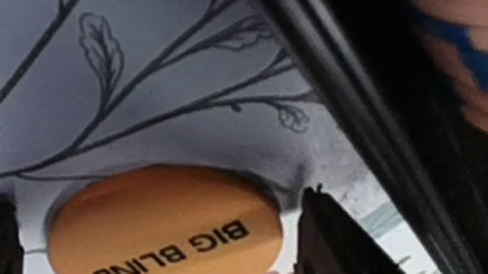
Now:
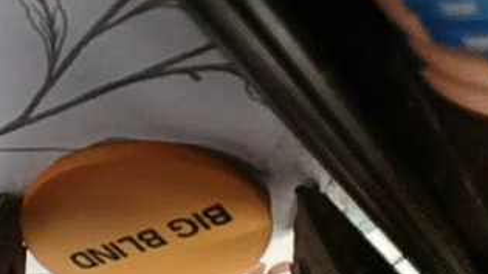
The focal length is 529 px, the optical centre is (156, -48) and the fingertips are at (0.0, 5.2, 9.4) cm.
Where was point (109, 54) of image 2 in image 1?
[160, 90]
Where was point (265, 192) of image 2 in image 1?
[279, 207]
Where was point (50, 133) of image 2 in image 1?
[93, 163]
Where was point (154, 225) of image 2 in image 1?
[176, 241]
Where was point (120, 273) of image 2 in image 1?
out of view
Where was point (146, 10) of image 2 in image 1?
[199, 50]
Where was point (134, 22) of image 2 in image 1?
[186, 61]
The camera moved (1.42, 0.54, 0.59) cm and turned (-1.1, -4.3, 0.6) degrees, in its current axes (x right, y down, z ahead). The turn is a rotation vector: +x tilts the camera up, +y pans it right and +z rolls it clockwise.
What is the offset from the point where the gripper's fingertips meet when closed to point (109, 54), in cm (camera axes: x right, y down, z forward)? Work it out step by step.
Same point in image 1: (160, 90)
Lens distortion: small
Without the rotation = (160, 90) rotated by (1.1, 4.3, -0.6) degrees = (201, 79)
Shift in x = 201 − 109 = 92 px
Pixels from centre = 201 − 156 = 45 px
Depth = (focal length × move right − pixels from centre × move ahead) ÷ shift = (529 × 1.42 − 45 × 0.59) ÷ 92 = (751.18 − 26.55) ÷ 92 = 724.63 ÷ 92 = 7.9 cm
Right of the camera = (x − centre x) × depth ÷ focal length = (109 − 156) × 7.9 ÷ 529 = -0.7 cm
Down from the camera = (y − centre y) × depth ÷ focal length = (54 − (-48)) × 7.9 ÷ 529 = 1.5 cm
Offset = (right, down, depth) − fingertips = (-0.7, 1.5, 7.9) − (0.0, 5.2, 9.4) = (-0.7, -3.7, -1.5) cm
Between the fingers? no
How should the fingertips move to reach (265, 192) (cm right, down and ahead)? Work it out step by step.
Same point in image 1: (279, 207)
Lens distortion: too large to triangulate
Estimated depth ≈ 8.9 cm
Right of the camera ≈ 2.0 cm
Down from the camera ≈ 4.4 cm
Offset = (right, down, depth) − fingertips = (2.0, 4.4, 8.9) − (0.0, 5.2, 9.4) = (2.0, -0.8, -0.5) cm
Between the fingers? yes
